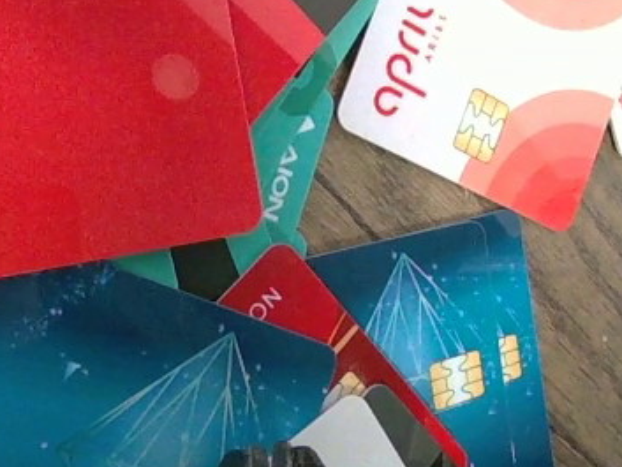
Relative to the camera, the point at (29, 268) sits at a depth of 8 cm.
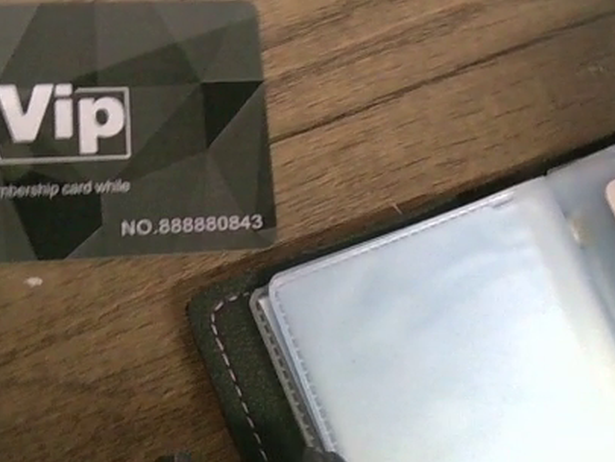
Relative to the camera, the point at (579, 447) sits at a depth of 12 cm.
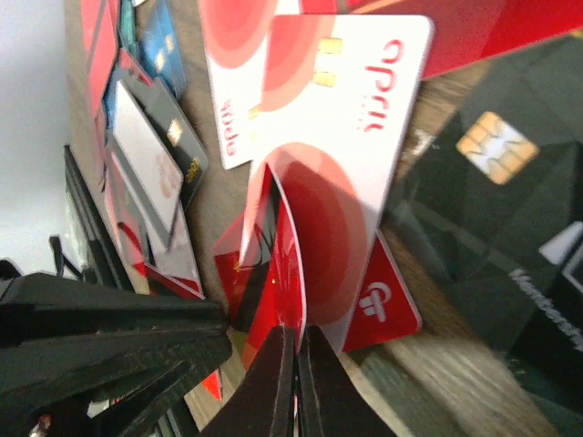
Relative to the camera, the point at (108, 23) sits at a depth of 21 cm.
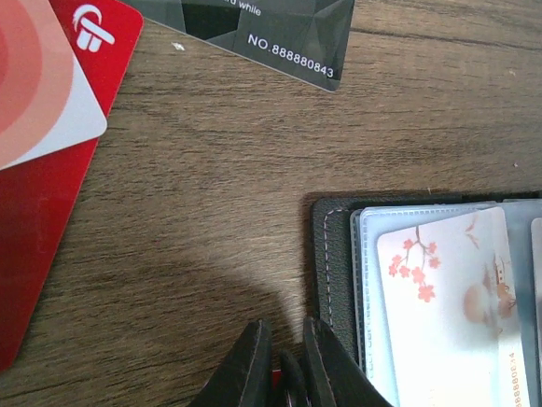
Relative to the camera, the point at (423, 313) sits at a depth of 10 cm.
